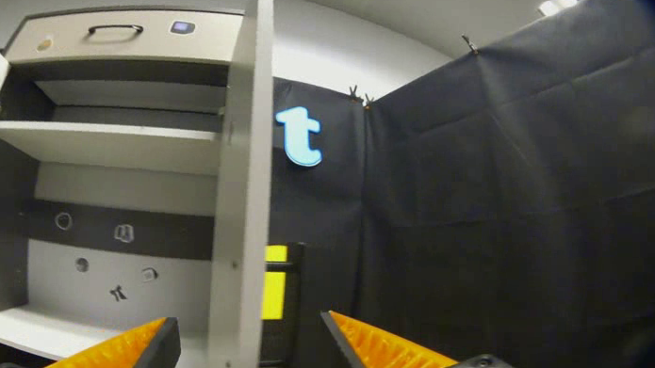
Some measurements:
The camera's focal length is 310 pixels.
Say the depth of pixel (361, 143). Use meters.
Its depth is about 1.310 meters.

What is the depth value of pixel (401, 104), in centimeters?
Approximately 122.8 centimeters.

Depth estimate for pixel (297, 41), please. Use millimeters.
Close to 1421 millimeters.

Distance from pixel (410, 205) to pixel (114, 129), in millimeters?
Roughly 965 millimeters.

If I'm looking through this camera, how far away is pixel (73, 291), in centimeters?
I'd estimate 49.2 centimeters.

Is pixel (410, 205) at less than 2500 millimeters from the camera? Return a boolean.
True

